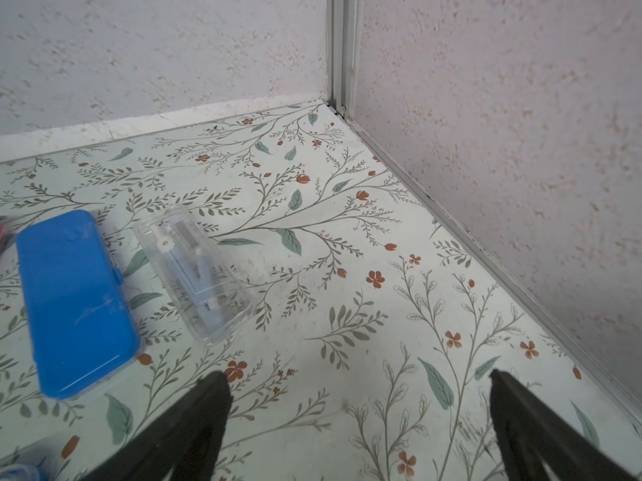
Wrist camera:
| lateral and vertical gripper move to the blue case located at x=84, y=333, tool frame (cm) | 18.8 left, 4.8 down |
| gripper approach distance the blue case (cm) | 7.1 |
